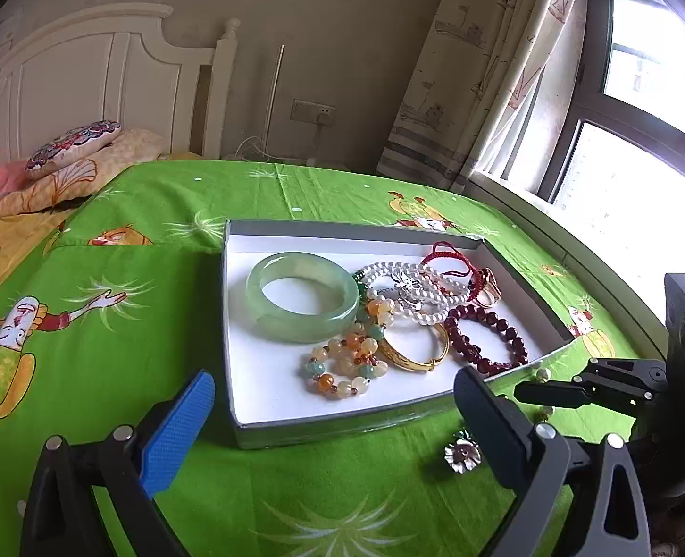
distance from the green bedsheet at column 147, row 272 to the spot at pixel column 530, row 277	45.4 cm.
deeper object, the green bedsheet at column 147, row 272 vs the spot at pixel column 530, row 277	The spot at pixel column 530, row 277.
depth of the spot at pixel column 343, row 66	93.0 cm.
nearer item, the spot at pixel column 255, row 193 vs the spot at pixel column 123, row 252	The spot at pixel column 123, row 252.
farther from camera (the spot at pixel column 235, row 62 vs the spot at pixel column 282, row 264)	The spot at pixel column 235, row 62.
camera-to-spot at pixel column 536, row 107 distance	68.1 cm.
